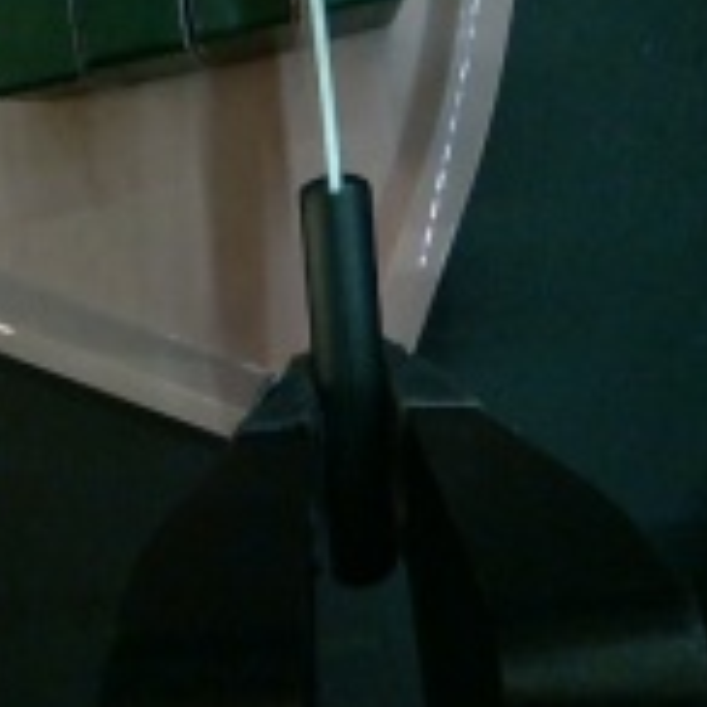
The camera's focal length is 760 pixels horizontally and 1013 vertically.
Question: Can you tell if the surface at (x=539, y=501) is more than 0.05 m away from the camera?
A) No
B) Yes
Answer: B) Yes

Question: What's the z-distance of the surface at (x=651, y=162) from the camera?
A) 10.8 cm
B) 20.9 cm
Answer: B) 20.9 cm

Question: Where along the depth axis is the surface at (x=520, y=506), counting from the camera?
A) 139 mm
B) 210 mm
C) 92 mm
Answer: C) 92 mm

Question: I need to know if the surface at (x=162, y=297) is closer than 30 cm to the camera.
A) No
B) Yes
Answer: B) Yes

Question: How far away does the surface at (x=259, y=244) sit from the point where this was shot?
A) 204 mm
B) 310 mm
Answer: A) 204 mm

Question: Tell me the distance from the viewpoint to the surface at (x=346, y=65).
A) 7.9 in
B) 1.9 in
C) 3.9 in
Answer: A) 7.9 in

